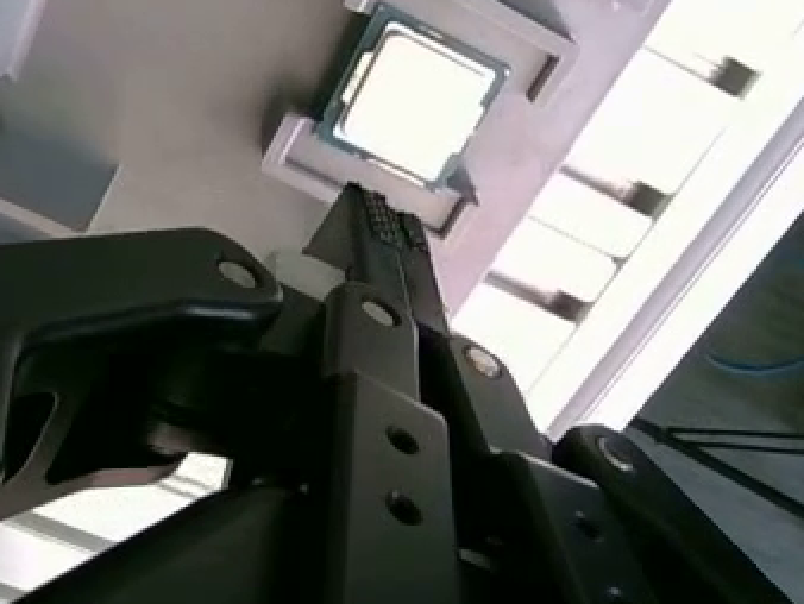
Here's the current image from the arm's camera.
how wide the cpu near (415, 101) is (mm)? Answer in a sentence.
The true width of the cpu near (415, 101) is 35 mm.
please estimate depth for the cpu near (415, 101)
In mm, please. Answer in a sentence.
The cpu near (415, 101) has a depth from the camera of 234 mm.
